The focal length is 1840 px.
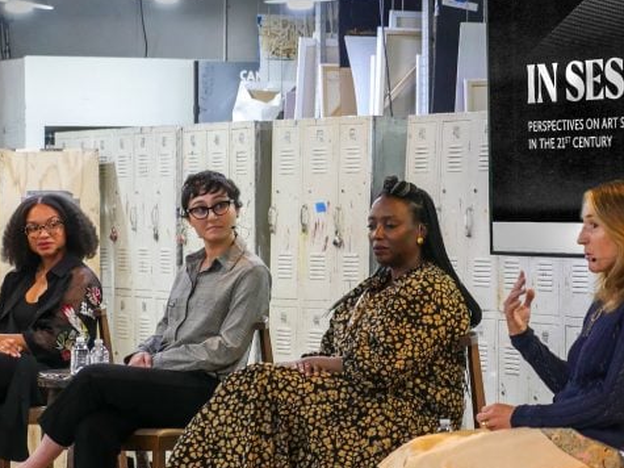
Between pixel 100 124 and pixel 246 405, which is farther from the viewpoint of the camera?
pixel 100 124

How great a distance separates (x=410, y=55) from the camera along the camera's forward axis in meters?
7.73

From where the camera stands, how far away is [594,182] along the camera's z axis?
4819 millimetres

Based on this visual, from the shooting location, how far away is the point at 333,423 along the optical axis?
4497mm

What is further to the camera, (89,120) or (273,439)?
(89,120)

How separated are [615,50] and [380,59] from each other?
3.06 metres

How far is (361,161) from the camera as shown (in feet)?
25.2

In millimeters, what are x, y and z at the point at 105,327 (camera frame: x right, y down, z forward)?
(-680, 310, 6087)

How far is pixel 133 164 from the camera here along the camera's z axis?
30.1ft

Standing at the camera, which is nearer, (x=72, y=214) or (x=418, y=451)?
(x=418, y=451)

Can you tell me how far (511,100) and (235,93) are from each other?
899 cm

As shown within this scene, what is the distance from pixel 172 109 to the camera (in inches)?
541

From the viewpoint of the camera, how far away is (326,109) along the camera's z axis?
8178 mm

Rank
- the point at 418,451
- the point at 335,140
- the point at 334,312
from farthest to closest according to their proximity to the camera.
the point at 335,140 → the point at 334,312 → the point at 418,451

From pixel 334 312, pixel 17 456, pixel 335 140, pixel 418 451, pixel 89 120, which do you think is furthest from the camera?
pixel 89 120

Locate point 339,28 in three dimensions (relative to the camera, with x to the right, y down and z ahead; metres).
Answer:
(0.13, -0.95, 8.54)

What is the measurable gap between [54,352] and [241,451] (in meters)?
1.58

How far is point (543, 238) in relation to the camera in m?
4.94

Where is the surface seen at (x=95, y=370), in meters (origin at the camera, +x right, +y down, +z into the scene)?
(-0.61, 0.39, 5.23)

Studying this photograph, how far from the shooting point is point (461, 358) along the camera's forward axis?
4.56 m

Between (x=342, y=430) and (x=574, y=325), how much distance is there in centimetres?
234

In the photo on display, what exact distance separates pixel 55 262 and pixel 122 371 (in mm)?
1004

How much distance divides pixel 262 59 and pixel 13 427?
6943 mm
